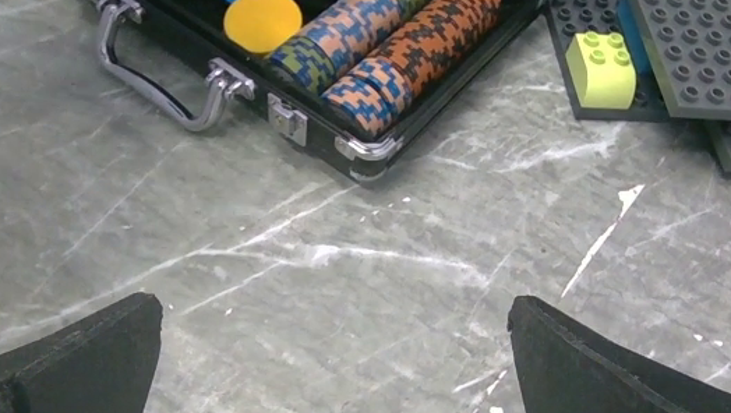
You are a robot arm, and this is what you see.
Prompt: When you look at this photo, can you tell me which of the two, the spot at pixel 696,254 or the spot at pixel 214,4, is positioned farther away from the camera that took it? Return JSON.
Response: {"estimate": "spot at pixel 214,4"}

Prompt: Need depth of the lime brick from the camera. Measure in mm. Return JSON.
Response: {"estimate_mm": 384}

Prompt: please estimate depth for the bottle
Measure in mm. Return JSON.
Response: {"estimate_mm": null}

